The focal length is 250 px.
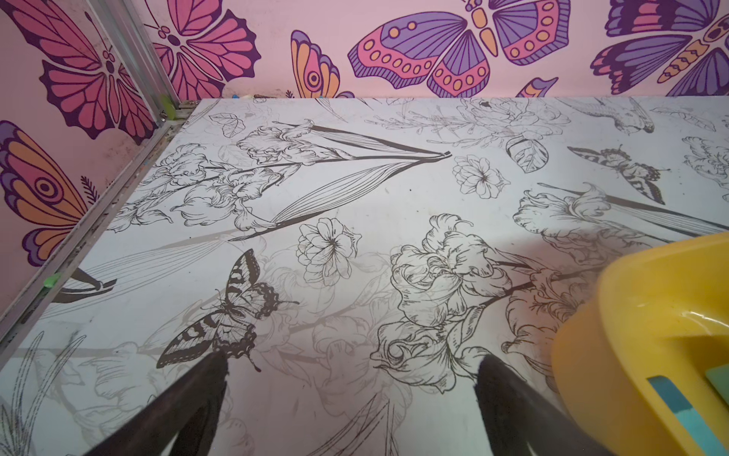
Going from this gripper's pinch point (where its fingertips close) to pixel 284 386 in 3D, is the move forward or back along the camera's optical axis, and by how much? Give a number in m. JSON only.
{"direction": "forward", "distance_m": 0.065}

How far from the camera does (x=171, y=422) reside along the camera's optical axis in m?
0.067

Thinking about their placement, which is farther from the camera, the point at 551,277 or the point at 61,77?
the point at 61,77

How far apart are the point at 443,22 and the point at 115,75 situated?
0.458 m

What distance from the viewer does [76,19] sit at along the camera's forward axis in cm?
31.0

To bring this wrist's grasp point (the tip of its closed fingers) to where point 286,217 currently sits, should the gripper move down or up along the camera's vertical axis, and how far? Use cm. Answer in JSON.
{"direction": "up", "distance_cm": 5.7}

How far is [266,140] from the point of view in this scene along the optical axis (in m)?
0.321

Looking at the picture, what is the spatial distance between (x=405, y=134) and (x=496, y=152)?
0.107 meters

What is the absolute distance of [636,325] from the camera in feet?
0.568

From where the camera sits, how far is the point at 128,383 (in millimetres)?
162

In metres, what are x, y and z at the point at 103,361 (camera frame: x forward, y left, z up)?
(0.170, 0.170, -0.086)

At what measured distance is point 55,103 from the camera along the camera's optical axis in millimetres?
288

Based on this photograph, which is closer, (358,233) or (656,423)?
(656,423)

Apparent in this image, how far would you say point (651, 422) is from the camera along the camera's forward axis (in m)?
0.099

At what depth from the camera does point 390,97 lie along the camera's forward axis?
404 mm

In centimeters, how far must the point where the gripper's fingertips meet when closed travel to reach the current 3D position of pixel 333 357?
8.3

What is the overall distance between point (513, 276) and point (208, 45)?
481 mm

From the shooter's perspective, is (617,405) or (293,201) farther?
(293,201)

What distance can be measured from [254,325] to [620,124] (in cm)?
47.4

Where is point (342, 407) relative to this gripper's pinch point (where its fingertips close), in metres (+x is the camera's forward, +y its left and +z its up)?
(0.058, 0.010, -0.053)

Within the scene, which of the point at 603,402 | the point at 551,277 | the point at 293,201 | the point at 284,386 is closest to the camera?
the point at 603,402

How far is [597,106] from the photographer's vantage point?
0.352m

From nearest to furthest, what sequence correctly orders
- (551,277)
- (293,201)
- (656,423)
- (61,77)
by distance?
(656,423), (551,277), (293,201), (61,77)

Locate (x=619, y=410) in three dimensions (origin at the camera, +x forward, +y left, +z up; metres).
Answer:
(0.112, -0.115, -0.077)

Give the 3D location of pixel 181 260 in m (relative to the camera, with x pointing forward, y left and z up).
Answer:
(0.217, 0.151, -0.029)

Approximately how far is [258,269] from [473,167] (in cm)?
23.9

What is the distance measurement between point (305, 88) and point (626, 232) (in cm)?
42.3
